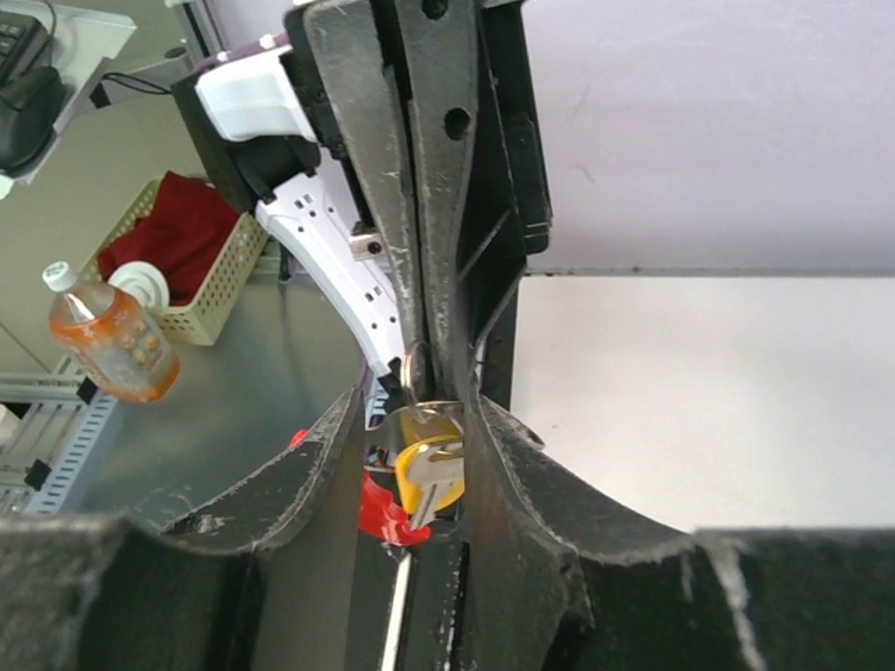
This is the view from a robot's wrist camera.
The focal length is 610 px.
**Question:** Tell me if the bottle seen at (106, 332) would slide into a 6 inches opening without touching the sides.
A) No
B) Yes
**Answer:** B)

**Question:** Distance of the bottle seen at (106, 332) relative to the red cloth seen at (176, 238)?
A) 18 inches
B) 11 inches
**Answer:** B)

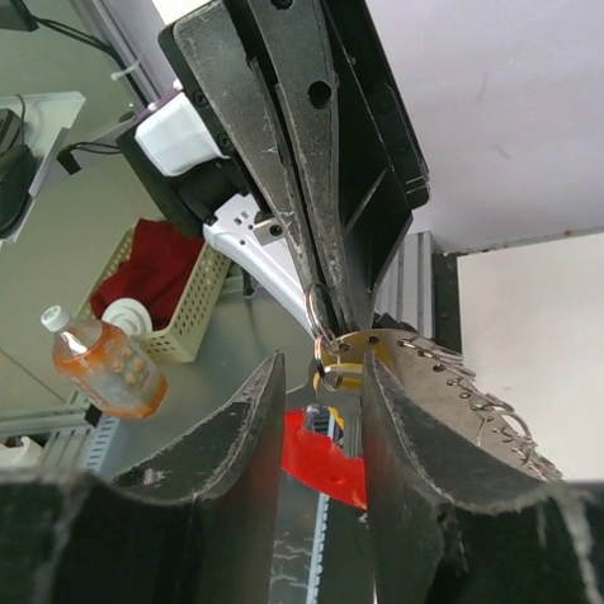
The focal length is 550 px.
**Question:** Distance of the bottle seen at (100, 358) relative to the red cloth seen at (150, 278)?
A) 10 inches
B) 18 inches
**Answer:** A)

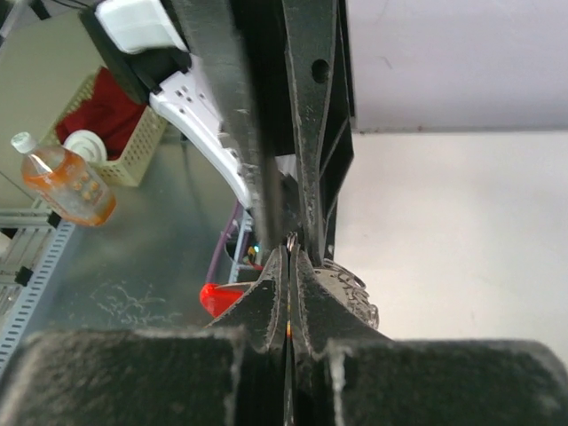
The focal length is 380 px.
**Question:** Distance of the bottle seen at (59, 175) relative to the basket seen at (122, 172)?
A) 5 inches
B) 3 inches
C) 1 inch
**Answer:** A)

